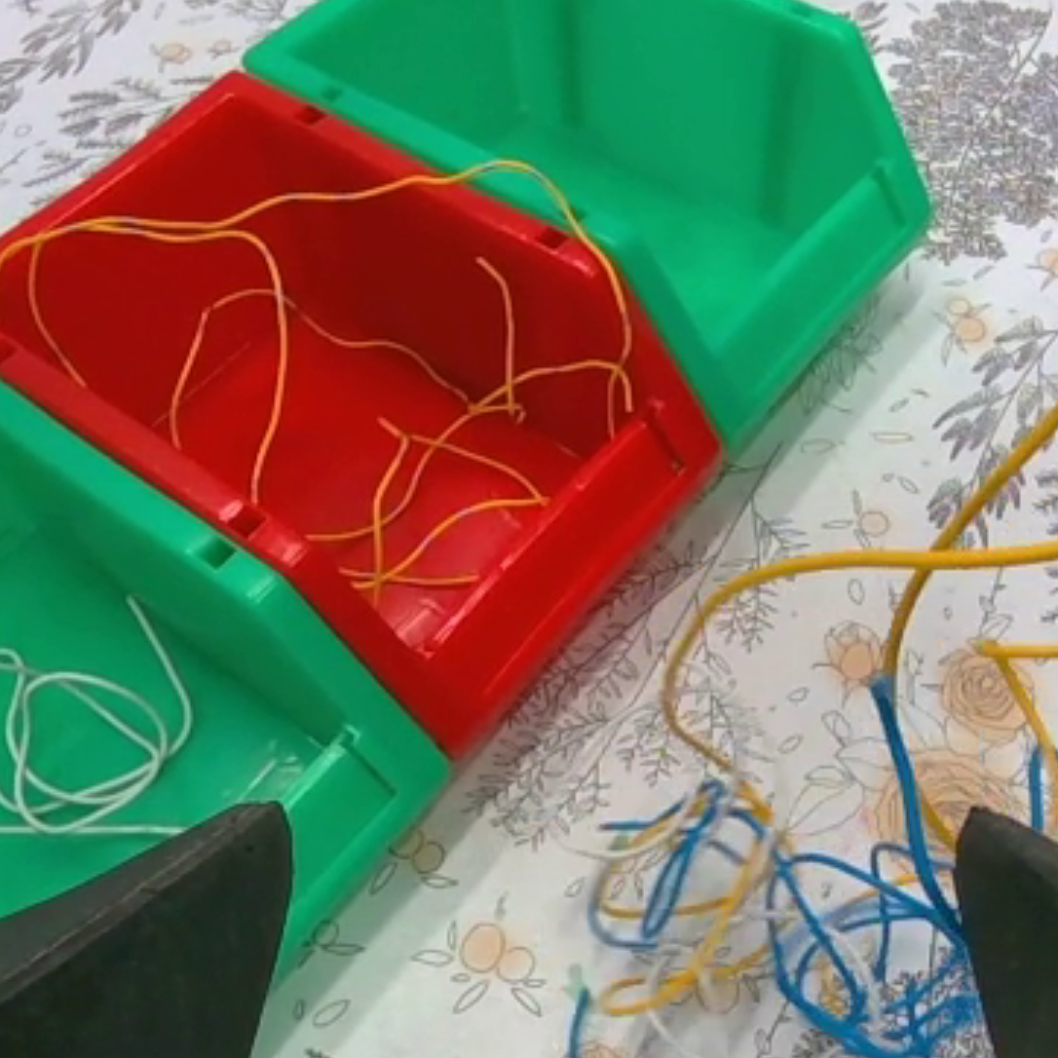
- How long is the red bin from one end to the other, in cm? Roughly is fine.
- about 18 cm
